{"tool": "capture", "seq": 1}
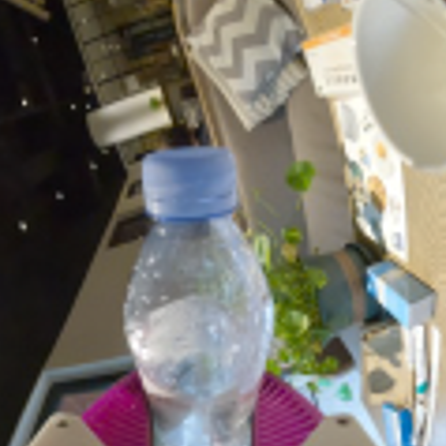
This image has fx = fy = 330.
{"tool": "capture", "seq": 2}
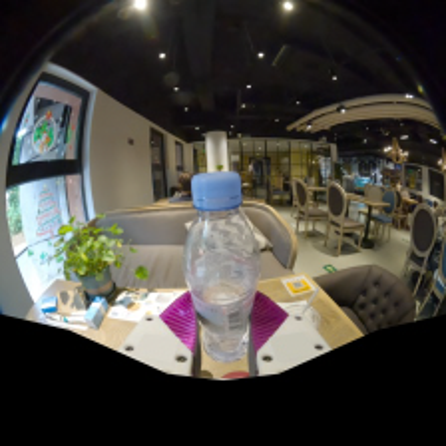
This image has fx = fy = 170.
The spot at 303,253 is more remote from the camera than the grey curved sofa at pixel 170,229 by 0.8 m.
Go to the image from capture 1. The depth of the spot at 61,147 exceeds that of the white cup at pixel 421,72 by 4.7 m.
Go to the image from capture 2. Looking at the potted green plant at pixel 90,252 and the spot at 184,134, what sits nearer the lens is the potted green plant at pixel 90,252.
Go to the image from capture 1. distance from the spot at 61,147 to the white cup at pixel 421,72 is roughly 5.6 m
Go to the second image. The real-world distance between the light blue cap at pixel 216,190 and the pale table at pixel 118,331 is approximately 0.5 m.
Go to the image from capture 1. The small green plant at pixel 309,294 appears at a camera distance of 0.4 m.
